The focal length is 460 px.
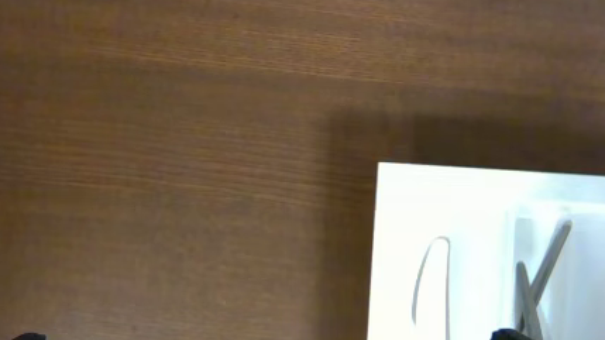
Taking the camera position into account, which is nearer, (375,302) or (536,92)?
(375,302)

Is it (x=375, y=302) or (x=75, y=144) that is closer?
(x=375, y=302)

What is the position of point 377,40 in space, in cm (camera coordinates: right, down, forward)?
(5.9, -10.3, 37.6)

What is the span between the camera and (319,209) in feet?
1.198

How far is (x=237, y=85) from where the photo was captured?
0.370 m

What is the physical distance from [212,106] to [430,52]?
179mm

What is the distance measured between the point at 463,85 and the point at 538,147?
7.6 centimetres

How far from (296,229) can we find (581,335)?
0.225 meters

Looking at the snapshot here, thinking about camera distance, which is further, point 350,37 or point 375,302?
point 350,37

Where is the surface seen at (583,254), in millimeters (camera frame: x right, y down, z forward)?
(209, 64, 350)

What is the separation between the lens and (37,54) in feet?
1.203

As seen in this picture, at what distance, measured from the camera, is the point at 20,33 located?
0.368 m

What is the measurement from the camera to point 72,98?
0.365 metres

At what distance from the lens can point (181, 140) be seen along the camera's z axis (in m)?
0.366

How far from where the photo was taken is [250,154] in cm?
36.6

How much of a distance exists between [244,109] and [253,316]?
166 millimetres

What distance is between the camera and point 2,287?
35.3 centimetres

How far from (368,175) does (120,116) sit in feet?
0.675

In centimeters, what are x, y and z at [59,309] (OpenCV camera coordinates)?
(-19.8, 11.4, 35.4)

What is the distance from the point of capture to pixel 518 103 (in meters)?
0.375
